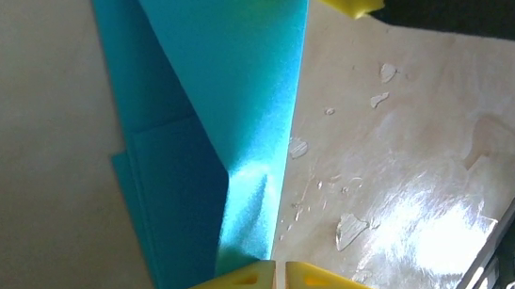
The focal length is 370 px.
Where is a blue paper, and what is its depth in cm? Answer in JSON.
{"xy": [201, 32], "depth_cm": 7.4}
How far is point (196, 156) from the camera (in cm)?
8.5
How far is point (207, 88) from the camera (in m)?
0.076
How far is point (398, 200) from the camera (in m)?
0.152
